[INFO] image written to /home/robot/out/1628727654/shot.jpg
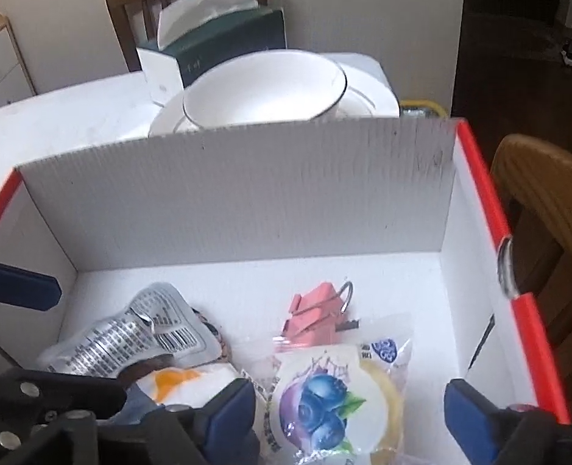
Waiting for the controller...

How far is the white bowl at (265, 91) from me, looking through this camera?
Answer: About 34.3 cm
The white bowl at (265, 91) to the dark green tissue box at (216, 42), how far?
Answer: About 14.0 cm
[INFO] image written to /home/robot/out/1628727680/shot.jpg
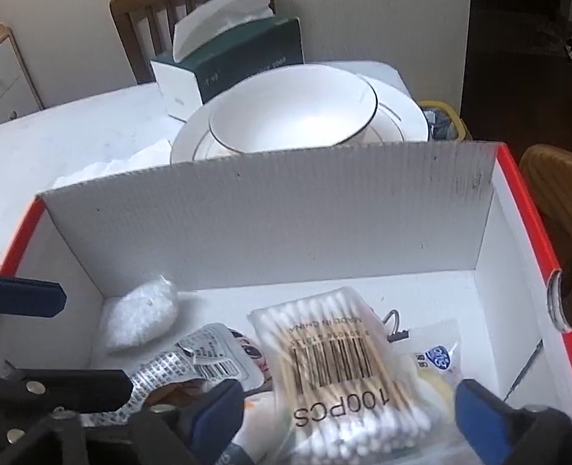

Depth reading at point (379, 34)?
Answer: About 113.5 cm
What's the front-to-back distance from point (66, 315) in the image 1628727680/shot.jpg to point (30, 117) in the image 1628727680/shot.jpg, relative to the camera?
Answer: About 32.8 cm
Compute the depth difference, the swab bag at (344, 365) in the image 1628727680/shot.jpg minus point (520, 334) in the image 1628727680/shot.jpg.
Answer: About -3.7 cm
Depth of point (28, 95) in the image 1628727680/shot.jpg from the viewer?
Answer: About 120.0 cm
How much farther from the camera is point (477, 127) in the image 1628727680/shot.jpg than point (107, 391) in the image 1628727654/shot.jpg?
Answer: 146.8 cm
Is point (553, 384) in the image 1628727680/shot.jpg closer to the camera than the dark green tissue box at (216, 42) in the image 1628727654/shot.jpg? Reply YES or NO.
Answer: YES
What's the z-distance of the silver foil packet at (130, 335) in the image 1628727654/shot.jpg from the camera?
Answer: About 22.4 cm
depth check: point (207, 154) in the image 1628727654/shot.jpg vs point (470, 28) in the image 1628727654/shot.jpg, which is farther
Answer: Point (470, 28) in the image 1628727654/shot.jpg
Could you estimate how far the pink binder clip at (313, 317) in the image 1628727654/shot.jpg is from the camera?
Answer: About 24.9 cm
